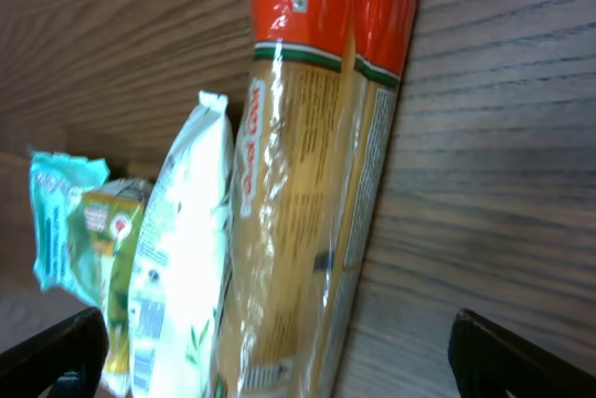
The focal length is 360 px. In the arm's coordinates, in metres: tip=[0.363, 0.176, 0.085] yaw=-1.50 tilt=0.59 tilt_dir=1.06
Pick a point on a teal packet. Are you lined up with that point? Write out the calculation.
Teal packet: pixel (64, 175)
Going straight down, the gripper lands at: (358, 260)
Error right in the image: about -0.211 m
Error up in the image: about 0.031 m
Image right, in the arm's axes = (cos(yaw), sin(yaw)) = (cos(-1.50), sin(-1.50)) = (0.071, -0.997)
Image up, in the arm's axes = (-sin(yaw), cos(yaw)) = (0.997, 0.071)
Move = error right * image right + error up * image up = -0.211 * (0.071, -0.997) + 0.031 * (0.997, 0.071) = (0.016, 0.213) m
Goal = tip + move = (0.363, 0.176) + (0.016, 0.213) = (0.379, 0.389) m
Distance to move = sqrt(0.016^2 + 0.213^2) = 0.214 m
Lined up (within 0.02 m)? 0.214 >= 0.02, so no
